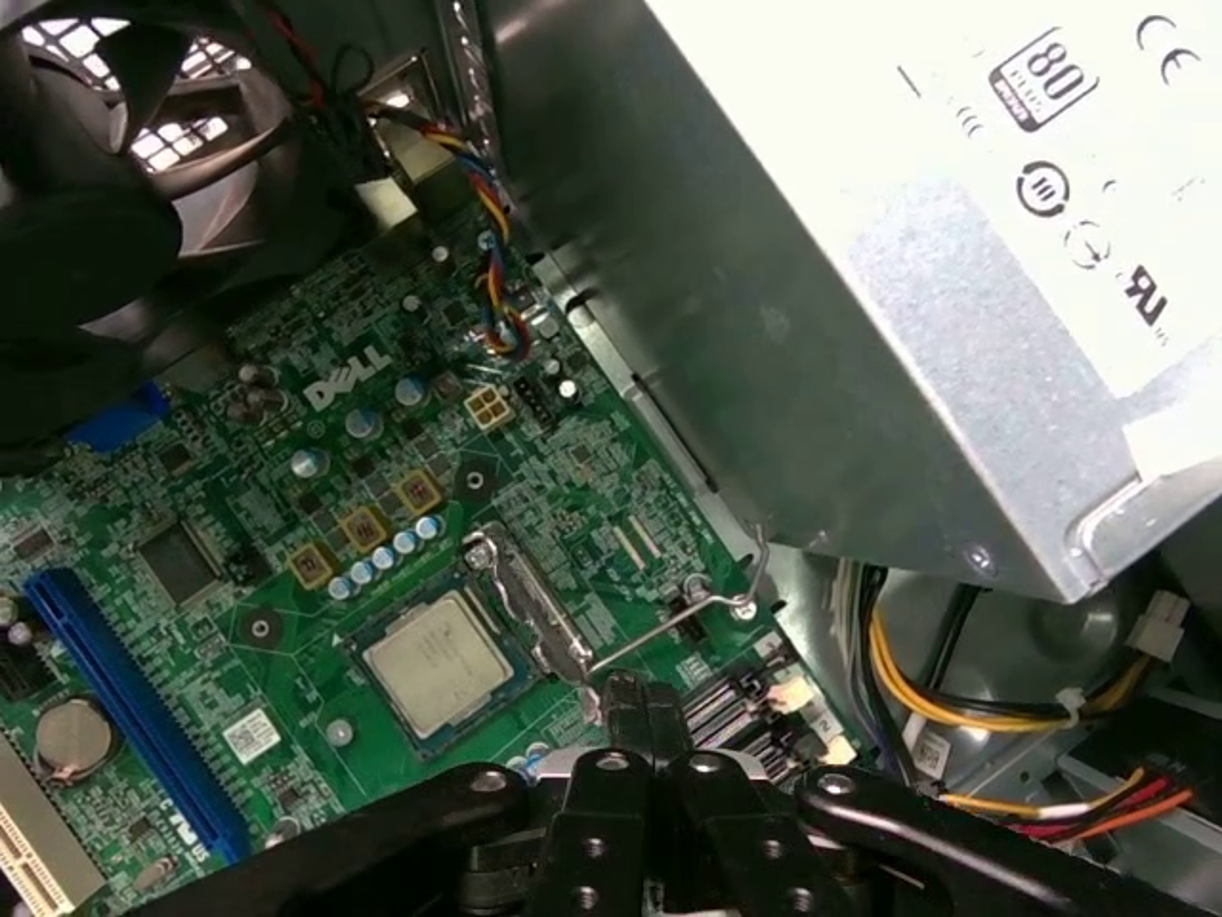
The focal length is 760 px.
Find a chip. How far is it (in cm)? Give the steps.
Pixel: (184, 572)
Endpoints: (159, 533), (201, 593)
Size in the image = sqrt((201 - 159)^2 + (593 - 533)^2) = 73 px
Real size: about 2.1 cm
Depth = focal length * real size / size in the image = 760 * 2.1 / 73 = 21.9 cm
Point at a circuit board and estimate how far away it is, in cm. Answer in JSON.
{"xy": [222, 539], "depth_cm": 21.8}
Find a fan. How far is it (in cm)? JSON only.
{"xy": [125, 262], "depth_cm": 13.0}
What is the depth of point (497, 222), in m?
0.152
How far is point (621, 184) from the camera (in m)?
0.134
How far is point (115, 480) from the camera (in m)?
0.218
